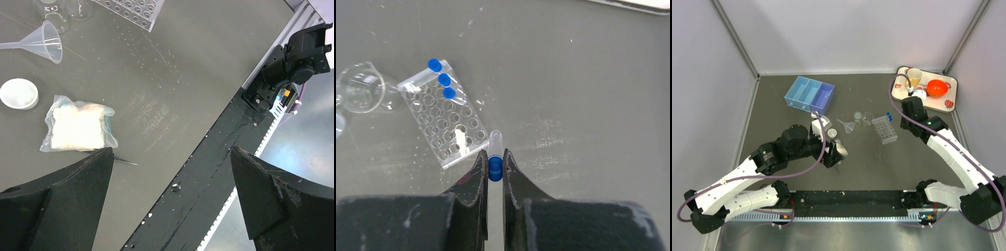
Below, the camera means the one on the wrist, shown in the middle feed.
Could you estimate how far the tube rack located at [443, 126] is from the camera?
about 12.3 inches
Please report the distance between the lens and pixel [565, 171].
about 12.7 inches
Distance, the tube rack located at [443, 126] to pixel [426, 110]?
about 1.4 inches
i need the depth for pixel [362, 88]
about 12.1 inches
